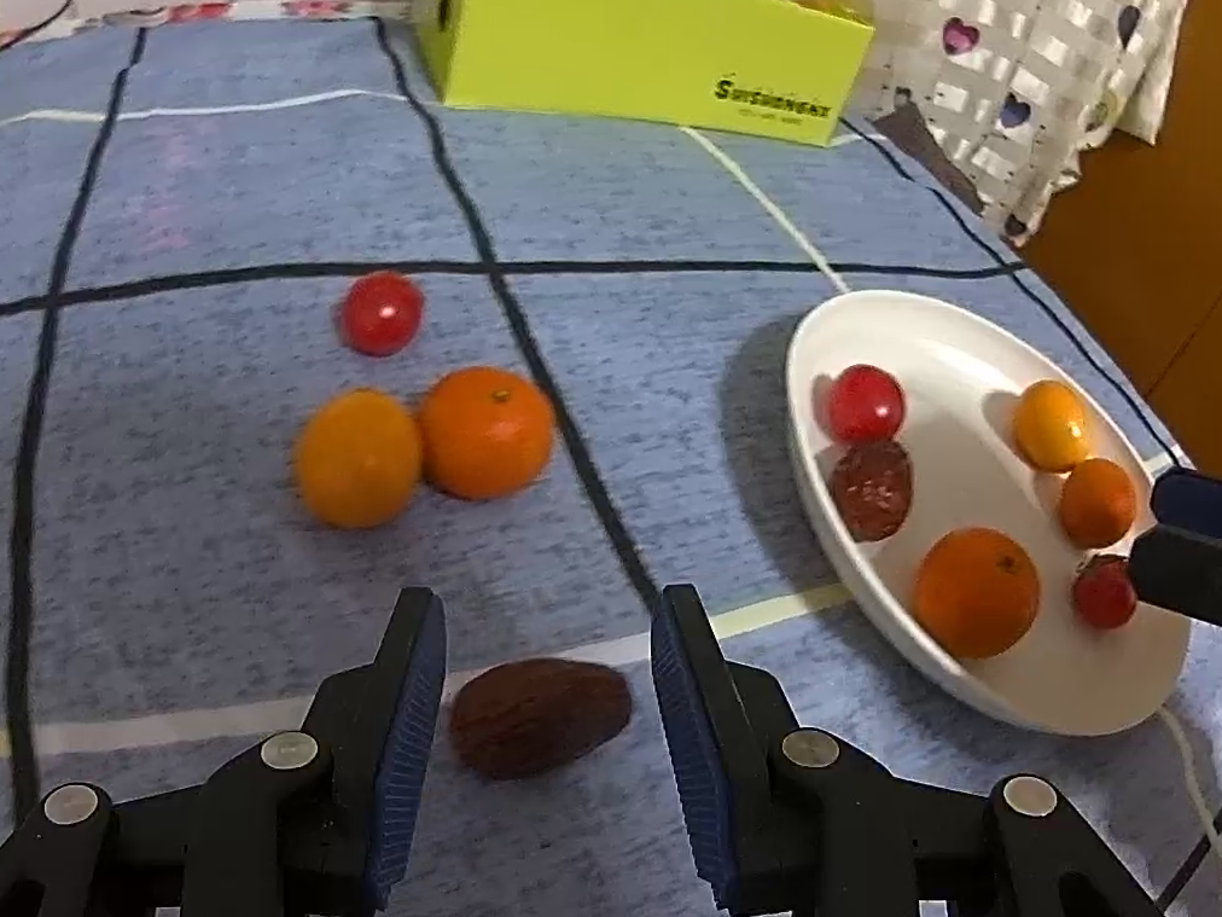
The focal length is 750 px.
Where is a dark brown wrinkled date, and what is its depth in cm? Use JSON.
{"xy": [872, 485], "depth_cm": 20.6}
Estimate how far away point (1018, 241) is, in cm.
91.9
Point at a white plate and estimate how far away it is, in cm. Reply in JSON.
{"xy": [1074, 680], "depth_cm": 19.2}
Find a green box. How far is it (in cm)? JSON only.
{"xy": [543, 4], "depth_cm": 34.8}
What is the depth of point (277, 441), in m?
0.201
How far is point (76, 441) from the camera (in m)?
0.183
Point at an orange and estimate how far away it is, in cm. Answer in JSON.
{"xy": [483, 418], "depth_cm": 18.8}
